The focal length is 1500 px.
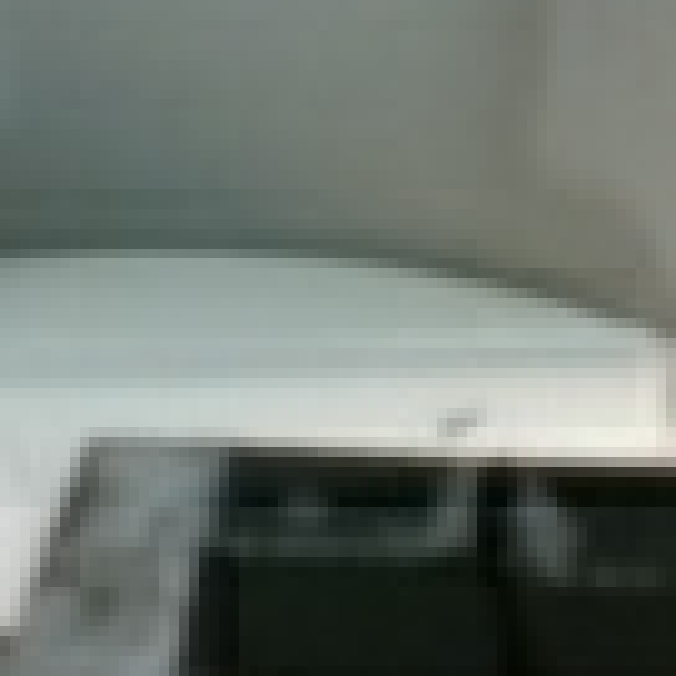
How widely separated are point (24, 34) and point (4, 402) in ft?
0.081

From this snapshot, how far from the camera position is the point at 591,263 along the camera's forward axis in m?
0.092

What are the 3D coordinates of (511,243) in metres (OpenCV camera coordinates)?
(0.011, -0.006, 0.092)

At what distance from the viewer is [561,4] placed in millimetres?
84

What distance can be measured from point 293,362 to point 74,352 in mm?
13

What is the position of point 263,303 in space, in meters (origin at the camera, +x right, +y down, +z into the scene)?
(-0.004, -0.002, 0.084)

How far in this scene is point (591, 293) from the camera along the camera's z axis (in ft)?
0.305

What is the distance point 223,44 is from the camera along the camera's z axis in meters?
0.087

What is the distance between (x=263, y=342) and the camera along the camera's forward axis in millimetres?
82

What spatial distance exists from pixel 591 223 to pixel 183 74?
0.085 ft

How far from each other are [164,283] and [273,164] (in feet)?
0.034

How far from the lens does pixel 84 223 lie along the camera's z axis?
93 millimetres

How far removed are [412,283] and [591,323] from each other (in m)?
0.011

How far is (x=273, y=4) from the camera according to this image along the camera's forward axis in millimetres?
86

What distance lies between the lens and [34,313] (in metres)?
0.082

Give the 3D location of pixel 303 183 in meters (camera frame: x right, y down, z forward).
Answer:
(-0.002, -0.009, 0.091)

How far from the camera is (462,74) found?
0.087m
